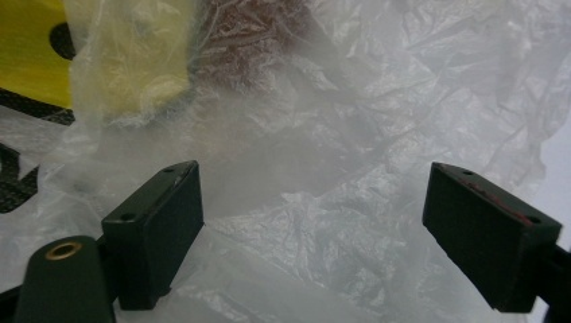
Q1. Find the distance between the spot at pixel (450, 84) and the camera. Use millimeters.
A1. 160mm

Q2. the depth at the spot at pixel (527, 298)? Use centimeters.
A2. 6.9cm

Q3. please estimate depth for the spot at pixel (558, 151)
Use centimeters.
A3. 14.9cm

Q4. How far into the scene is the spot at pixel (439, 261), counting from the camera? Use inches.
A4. 5.2in

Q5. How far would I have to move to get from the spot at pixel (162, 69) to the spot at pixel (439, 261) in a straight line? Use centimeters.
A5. 17.3cm

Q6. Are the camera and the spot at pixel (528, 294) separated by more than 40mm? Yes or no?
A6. yes

